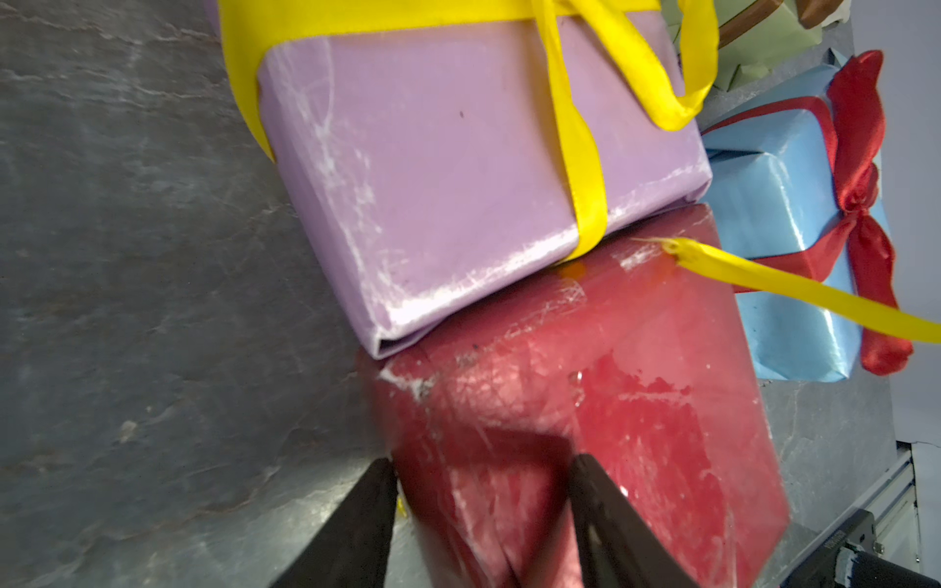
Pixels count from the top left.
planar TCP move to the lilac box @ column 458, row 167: left: 0.4 cm / up: 7.6 cm
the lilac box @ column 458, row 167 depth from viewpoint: 8.3 cm
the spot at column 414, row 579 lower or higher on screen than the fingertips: lower
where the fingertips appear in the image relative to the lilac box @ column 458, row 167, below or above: below
